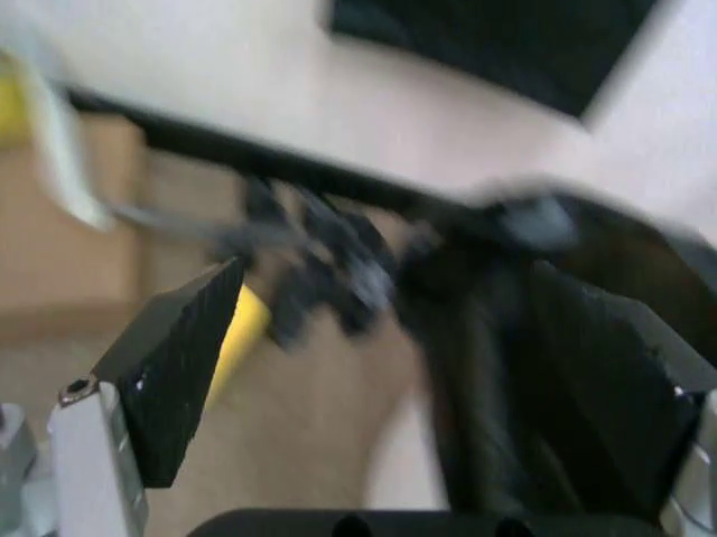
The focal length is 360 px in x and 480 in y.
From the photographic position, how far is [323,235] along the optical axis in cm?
50.8

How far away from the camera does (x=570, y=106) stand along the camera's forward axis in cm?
38.4

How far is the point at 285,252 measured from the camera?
47.9 cm

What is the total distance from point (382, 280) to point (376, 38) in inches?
9.03

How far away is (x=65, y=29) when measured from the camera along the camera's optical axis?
15.19 inches

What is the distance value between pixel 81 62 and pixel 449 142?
1.442ft

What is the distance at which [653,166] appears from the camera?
0.474 metres

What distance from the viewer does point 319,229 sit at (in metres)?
0.510

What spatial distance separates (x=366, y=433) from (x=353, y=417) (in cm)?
2.1

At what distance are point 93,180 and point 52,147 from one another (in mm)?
43

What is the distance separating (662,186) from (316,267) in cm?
47.9

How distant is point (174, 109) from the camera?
0.452 meters

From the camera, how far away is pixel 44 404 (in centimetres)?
34.3

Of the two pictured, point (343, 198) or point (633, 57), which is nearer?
point (633, 57)

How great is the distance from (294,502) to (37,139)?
395mm

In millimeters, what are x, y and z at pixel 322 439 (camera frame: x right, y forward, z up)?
(-38, 412, -143)

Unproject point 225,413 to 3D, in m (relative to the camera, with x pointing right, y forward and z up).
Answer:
(-0.141, 0.396, -0.116)

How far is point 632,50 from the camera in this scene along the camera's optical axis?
13.62 inches

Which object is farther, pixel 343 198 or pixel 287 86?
pixel 343 198

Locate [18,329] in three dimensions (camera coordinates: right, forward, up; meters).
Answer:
(-0.317, 0.341, -0.042)
